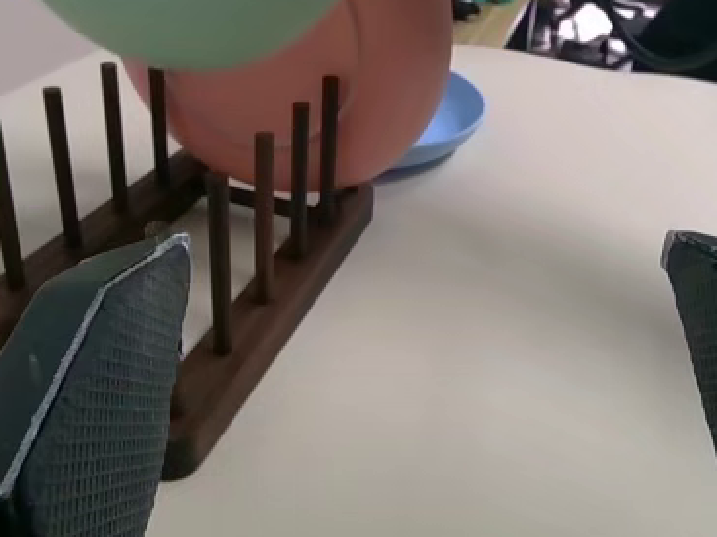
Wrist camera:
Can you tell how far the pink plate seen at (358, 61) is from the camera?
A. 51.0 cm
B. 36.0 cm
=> B. 36.0 cm
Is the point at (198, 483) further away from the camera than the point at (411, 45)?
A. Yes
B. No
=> B. No
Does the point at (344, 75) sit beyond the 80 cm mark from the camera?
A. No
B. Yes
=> A. No
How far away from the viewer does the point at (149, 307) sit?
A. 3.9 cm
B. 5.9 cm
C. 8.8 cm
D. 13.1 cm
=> C. 8.8 cm
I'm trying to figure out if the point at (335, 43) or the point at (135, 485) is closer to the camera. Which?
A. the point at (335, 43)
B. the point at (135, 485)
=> B. the point at (135, 485)
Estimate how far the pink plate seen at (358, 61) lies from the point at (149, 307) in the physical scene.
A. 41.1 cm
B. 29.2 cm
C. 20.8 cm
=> B. 29.2 cm
